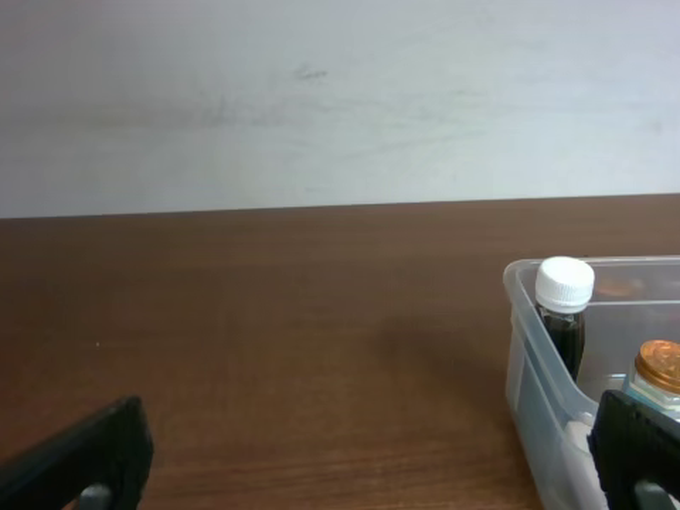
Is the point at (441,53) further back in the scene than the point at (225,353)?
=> Yes
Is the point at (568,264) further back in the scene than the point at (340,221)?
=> No
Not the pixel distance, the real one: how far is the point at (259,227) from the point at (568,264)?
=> 41 centimeters
